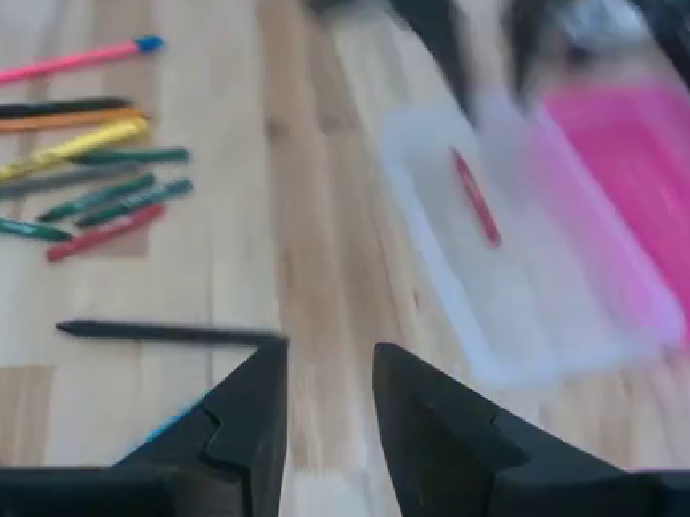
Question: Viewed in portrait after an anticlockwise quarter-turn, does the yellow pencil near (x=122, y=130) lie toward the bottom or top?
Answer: bottom

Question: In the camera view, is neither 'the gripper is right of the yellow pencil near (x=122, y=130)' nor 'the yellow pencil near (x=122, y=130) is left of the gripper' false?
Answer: yes

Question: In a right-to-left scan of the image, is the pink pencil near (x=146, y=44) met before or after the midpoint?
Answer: after

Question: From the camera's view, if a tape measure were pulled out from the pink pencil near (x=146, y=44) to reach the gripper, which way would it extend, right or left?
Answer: right

